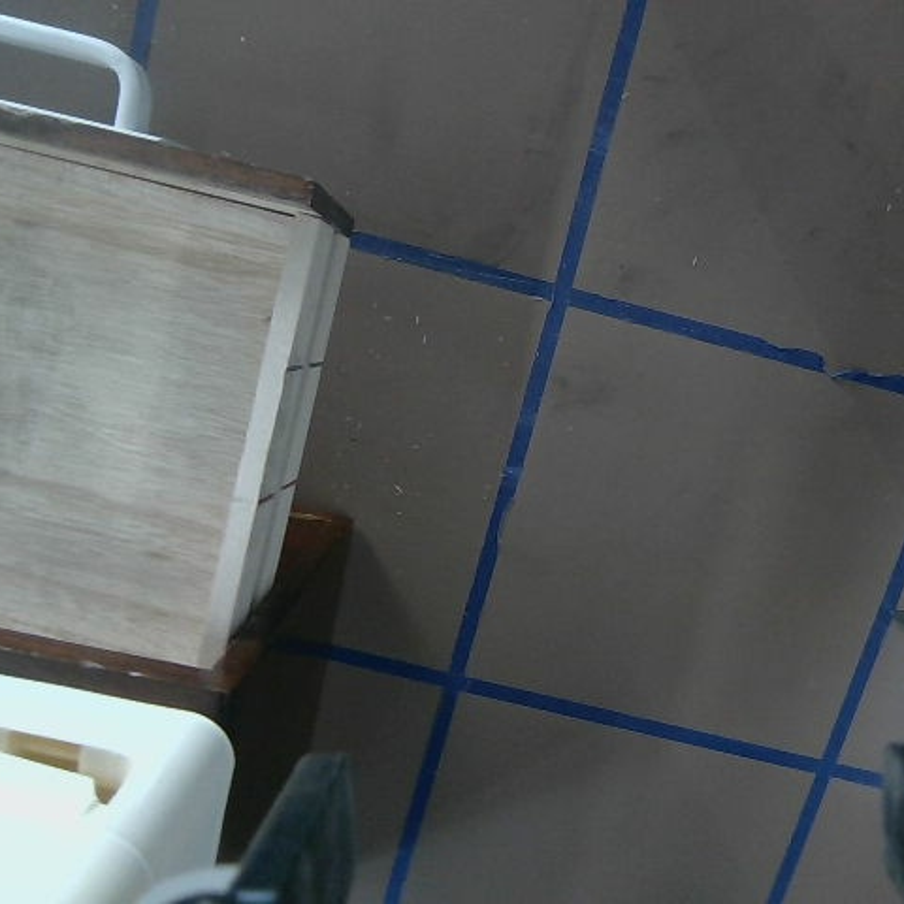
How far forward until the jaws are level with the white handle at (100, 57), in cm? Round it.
17 centimeters or so.
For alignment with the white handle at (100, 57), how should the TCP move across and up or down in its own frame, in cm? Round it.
The gripper should go 18 centimeters to the left and 19 centimeters up.
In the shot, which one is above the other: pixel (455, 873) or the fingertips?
The fingertips appear above pixel (455, 873) in the shot.
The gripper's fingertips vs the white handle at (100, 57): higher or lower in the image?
The gripper's fingertips are lower in the image.
